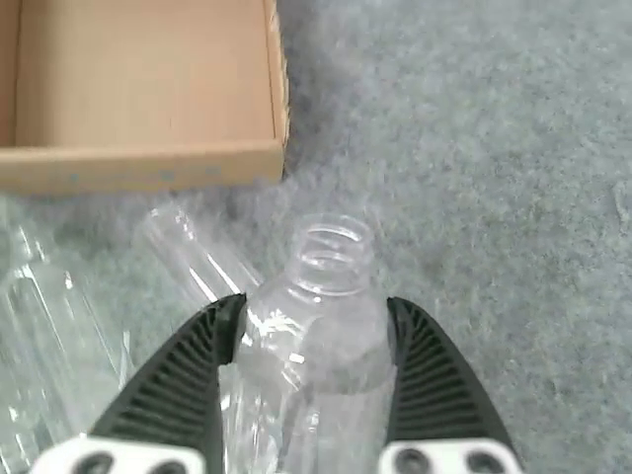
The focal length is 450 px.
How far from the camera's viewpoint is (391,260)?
25.7cm

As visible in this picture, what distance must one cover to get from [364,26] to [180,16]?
0.116 metres

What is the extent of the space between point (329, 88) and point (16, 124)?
7.27 inches

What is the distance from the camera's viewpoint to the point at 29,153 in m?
0.205

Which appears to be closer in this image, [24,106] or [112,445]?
[112,445]

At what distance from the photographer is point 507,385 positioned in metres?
0.244

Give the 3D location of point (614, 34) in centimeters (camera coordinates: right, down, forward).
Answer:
(20.0, -13.3, 29.5)

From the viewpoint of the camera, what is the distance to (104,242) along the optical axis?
25.4 centimetres

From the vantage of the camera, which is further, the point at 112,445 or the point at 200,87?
the point at 200,87

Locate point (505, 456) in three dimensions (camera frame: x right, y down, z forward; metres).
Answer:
(0.032, 0.036, 0.074)

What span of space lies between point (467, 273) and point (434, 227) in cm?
3.2

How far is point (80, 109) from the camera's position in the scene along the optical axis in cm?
26.8

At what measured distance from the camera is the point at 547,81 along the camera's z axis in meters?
0.284

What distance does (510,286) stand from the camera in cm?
25.6

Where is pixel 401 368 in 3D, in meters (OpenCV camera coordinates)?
(0.020, 0.030, 0.101)

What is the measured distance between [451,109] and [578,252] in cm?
11.2

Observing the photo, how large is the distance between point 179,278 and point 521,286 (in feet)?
0.636

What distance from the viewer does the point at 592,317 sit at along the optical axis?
253 mm

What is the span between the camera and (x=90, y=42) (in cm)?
27.6
